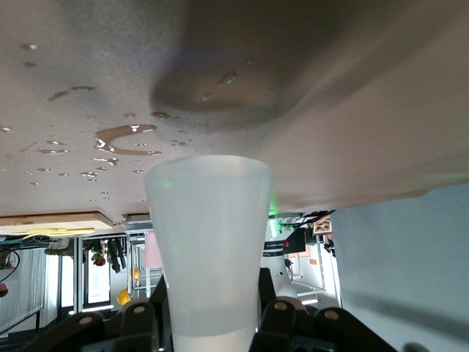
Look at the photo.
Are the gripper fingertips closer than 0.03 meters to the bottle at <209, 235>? no
